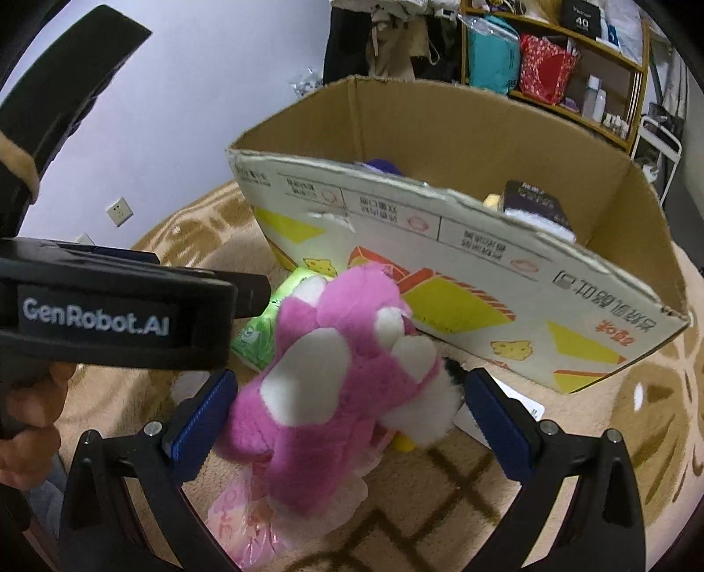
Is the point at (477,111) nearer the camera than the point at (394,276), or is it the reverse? point at (394,276)
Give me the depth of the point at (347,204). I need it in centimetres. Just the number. 10.8
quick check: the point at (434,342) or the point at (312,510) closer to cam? point at (312,510)
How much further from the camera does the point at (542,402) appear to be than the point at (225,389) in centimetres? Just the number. 3.9
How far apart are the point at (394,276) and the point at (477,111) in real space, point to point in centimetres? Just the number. 14.9
